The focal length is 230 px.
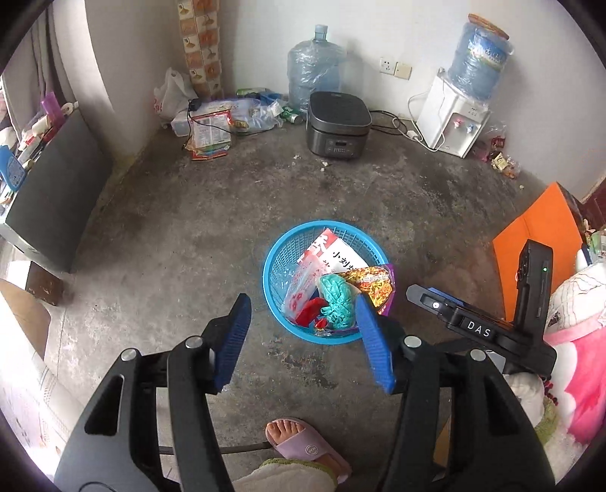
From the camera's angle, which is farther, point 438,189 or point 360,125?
point 438,189

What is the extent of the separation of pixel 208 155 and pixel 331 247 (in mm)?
717

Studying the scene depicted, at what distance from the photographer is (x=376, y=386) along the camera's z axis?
517mm

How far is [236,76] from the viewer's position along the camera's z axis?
1.057 m

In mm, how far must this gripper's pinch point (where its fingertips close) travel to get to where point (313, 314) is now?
332

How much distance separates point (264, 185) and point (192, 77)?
0.790 m

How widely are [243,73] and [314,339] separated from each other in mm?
1353

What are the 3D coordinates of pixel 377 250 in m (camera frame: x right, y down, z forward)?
(0.150, 0.020, 0.463)

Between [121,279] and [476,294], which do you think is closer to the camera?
[121,279]

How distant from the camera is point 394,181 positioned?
873mm

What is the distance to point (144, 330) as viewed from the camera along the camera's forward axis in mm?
532

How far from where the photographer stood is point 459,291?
66.0cm

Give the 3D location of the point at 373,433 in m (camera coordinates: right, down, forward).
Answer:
(0.186, 0.522, 0.447)

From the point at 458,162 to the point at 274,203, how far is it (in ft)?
3.323

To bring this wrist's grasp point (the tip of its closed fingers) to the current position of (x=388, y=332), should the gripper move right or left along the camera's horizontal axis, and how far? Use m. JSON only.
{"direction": "right", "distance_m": 0.035}

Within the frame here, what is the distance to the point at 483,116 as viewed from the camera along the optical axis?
0.767m

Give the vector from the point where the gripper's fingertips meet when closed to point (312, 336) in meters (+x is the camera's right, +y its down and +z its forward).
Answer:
(0.014, 0.131, 0.249)

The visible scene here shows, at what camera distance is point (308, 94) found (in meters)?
0.918

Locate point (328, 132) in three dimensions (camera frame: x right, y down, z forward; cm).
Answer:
(8.6, -38.3, 75.7)

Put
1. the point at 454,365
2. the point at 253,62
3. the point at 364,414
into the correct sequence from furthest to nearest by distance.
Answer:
the point at 253,62 → the point at 364,414 → the point at 454,365

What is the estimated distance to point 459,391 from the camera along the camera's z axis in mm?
56

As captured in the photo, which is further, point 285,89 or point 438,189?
point 285,89

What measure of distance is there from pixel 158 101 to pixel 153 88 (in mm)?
94

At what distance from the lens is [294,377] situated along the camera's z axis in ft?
1.714

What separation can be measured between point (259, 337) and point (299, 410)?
225mm

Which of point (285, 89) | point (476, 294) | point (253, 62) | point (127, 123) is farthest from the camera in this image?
point (285, 89)

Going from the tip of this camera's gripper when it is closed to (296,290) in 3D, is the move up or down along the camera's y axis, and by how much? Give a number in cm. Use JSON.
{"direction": "down", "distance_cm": 5.8}
